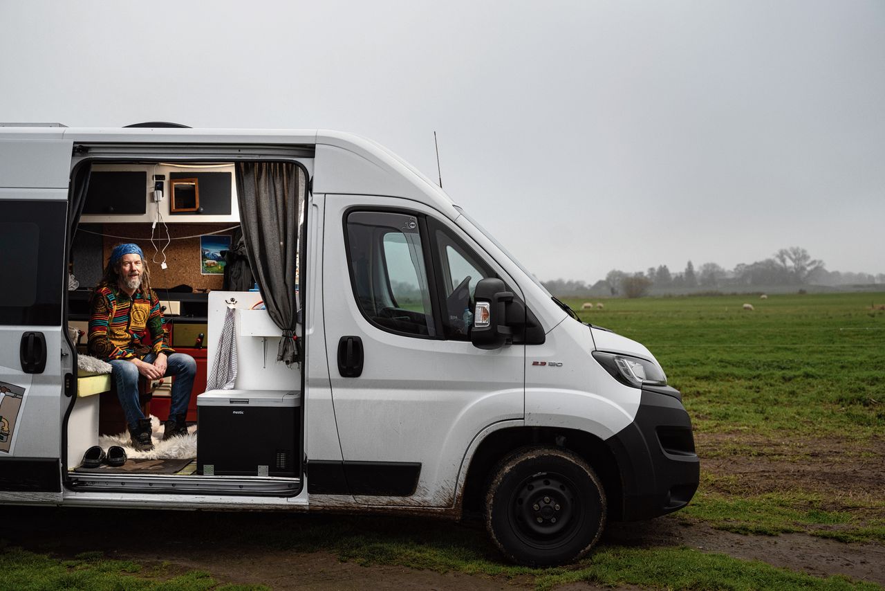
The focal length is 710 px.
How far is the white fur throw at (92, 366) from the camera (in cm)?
541.0
